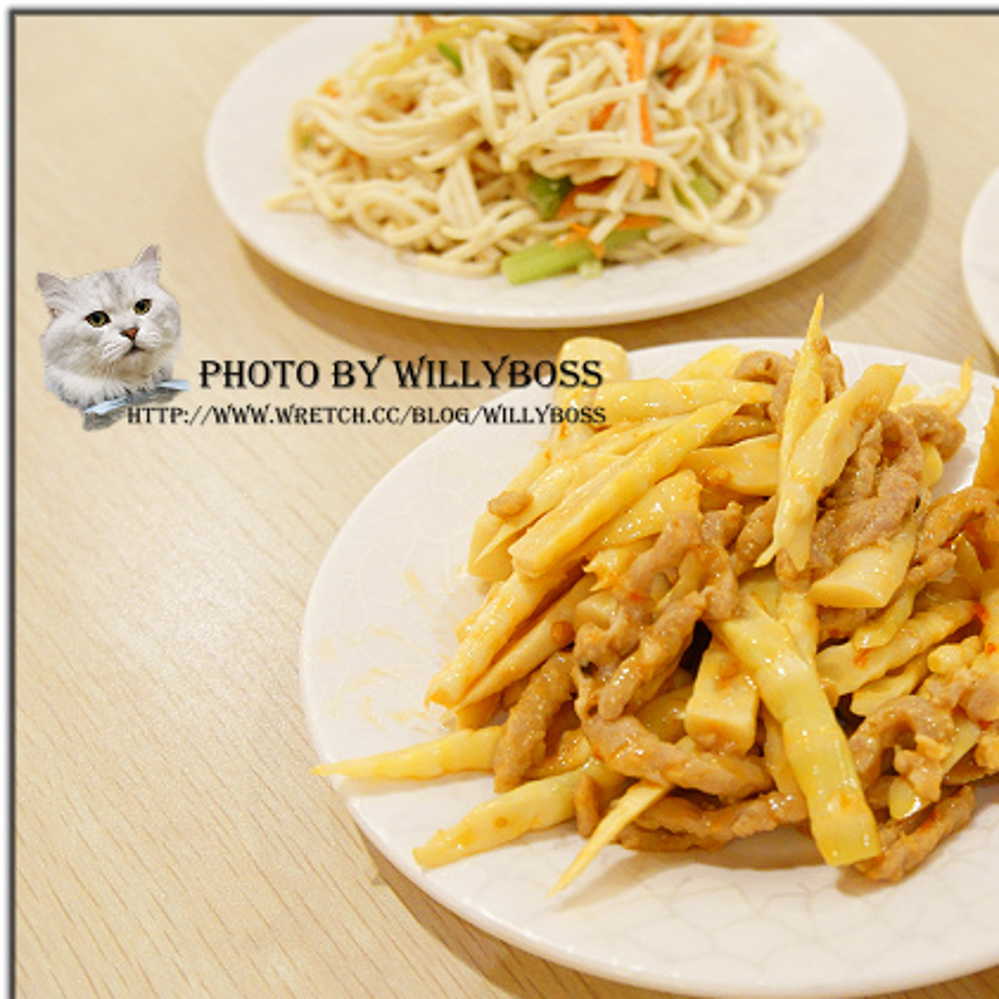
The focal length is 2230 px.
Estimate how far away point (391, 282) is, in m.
0.70
